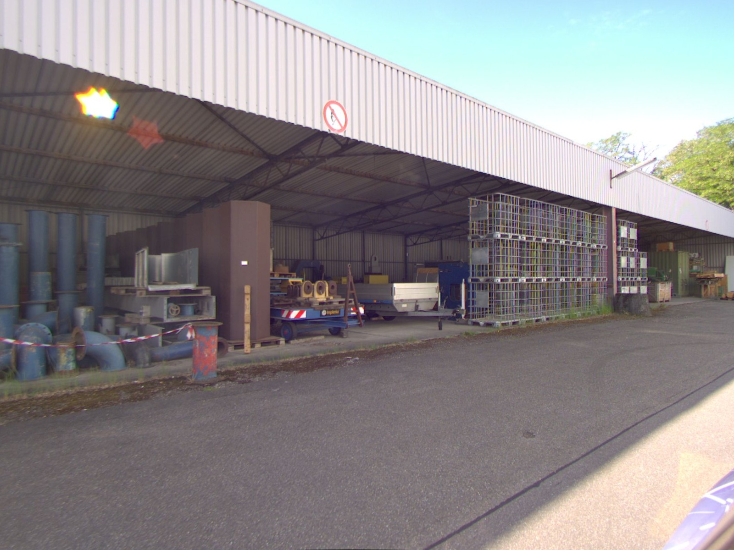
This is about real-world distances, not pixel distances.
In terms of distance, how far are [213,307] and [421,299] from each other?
6054 millimetres

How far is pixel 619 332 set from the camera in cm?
1149

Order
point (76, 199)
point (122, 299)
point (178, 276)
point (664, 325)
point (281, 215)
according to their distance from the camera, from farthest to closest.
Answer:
point (281, 215) → point (76, 199) → point (664, 325) → point (122, 299) → point (178, 276)

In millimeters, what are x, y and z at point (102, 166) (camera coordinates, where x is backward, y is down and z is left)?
(-14053, -3280, 8317)

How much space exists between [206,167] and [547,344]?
37.9 ft

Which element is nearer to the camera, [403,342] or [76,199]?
[403,342]

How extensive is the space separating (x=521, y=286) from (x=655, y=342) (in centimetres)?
514

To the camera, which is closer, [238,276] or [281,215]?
[238,276]

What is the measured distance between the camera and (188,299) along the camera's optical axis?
881 centimetres

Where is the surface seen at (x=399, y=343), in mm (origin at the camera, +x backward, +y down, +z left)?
(-9034, 1301, -632)

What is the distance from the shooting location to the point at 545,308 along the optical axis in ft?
49.3

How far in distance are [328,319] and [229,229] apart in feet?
8.59

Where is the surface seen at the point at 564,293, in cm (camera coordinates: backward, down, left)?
(-1563, 58, -665)

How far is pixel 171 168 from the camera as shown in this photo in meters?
14.7

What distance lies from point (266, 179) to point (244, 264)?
9.13m

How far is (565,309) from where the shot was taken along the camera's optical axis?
14.2 metres

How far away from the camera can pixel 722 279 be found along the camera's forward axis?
104 feet

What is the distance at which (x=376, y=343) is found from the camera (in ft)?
29.0

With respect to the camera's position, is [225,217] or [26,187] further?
[26,187]

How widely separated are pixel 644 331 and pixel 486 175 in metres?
9.12

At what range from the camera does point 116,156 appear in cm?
1327

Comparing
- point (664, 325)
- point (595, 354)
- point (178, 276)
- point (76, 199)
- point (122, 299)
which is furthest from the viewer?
point (76, 199)

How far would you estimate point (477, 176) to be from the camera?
59.7 feet
